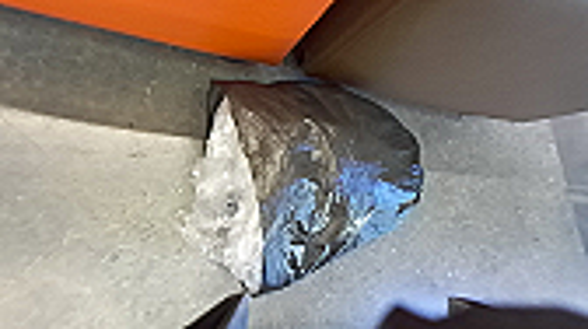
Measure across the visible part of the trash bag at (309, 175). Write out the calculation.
True size ≈ 28.2 cm
Edges: (290, 281), (326, 84)
Size in the image = sqrt((326 - 290)^2 + (281 - 84)^2) = 200 px
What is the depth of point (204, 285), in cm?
52.9
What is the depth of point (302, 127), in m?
0.392
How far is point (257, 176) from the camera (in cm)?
36.9
